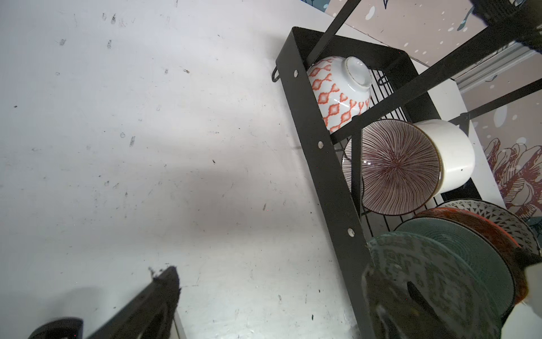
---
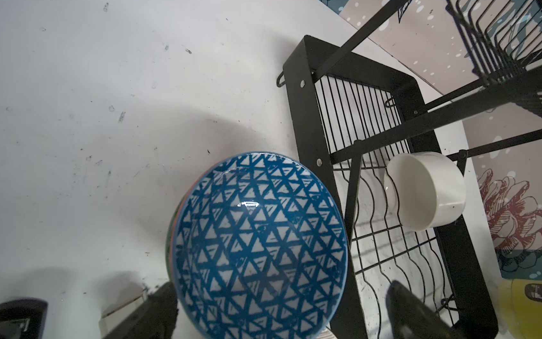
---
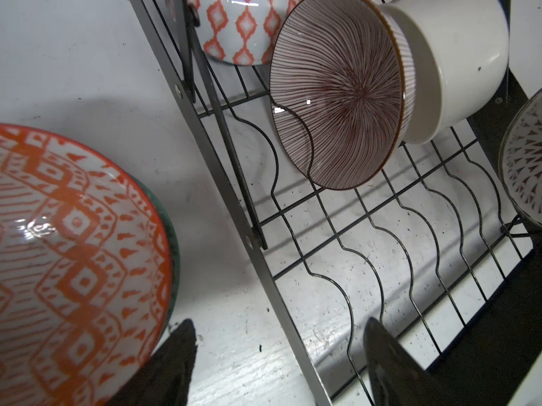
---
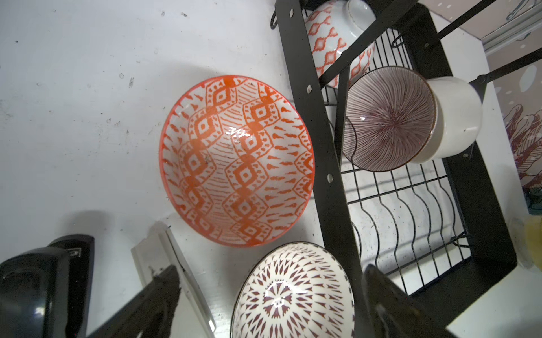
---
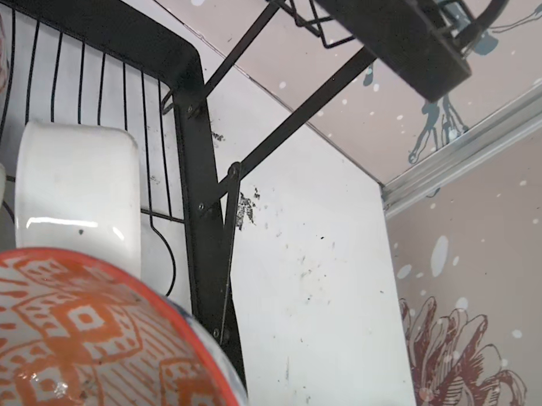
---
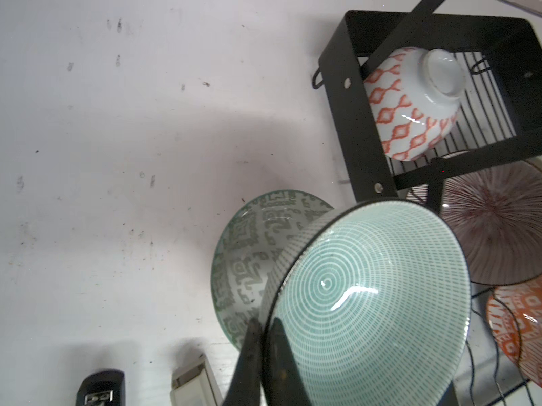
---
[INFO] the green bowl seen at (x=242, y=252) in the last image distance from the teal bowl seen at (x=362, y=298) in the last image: 8 cm.
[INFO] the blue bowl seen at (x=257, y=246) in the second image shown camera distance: 18 cm.
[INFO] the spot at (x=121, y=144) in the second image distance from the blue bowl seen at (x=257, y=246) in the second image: 15 cm.
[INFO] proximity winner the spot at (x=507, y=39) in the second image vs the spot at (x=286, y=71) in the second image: The spot at (x=286, y=71) in the second image.
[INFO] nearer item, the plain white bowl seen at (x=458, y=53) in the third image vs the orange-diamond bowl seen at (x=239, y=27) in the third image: The plain white bowl.
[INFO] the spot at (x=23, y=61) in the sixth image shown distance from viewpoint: 19 cm.
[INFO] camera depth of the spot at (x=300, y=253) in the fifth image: 46 cm.
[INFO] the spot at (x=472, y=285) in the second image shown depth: 33 cm.
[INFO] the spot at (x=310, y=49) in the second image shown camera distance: 29 cm.
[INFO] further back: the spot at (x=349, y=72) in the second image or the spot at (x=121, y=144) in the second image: The spot at (x=349, y=72) in the second image.
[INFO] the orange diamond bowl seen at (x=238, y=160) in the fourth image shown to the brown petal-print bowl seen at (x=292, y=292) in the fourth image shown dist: 14 cm.
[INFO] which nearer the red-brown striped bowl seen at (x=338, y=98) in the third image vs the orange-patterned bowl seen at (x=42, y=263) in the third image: The orange-patterned bowl.
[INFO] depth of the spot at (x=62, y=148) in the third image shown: 10 cm.
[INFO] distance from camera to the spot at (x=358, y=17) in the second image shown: 50 cm.
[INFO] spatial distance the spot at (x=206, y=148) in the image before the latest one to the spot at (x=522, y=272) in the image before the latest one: 45 cm.
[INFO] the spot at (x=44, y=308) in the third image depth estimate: 12 cm.
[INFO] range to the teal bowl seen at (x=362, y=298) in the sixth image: 15 cm.
